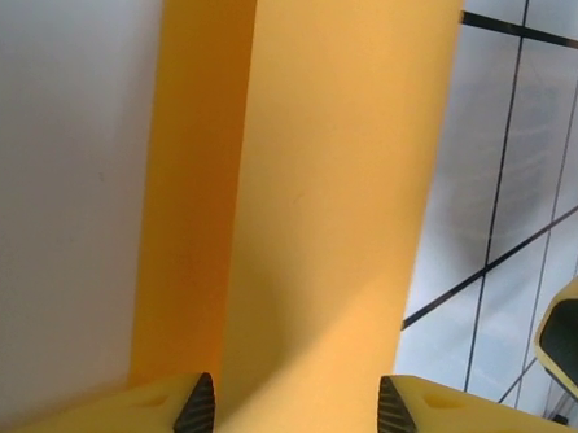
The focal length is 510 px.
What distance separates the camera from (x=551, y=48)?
0.746 feet

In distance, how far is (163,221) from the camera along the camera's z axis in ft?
0.296

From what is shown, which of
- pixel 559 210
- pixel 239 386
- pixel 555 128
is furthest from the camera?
pixel 559 210

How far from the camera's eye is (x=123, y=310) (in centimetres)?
8.8

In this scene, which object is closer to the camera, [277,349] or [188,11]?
[188,11]

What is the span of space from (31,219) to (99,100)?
0.066 ft

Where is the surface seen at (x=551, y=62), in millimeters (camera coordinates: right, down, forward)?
(120, -70, 232)

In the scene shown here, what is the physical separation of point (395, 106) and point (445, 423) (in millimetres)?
81

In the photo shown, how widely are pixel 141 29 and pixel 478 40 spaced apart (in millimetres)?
128

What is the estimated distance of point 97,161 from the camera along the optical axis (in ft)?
0.257

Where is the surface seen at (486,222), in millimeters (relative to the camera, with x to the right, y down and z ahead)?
(83, 2, 214)

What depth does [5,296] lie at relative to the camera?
73 mm

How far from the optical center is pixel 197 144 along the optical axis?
9.1cm

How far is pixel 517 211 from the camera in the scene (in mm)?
243

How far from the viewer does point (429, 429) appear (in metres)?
0.070

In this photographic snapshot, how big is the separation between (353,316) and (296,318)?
0.089ft

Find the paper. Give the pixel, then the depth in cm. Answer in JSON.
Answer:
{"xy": [303, 156], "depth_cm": 10.4}

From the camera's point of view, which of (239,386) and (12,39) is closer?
(12,39)
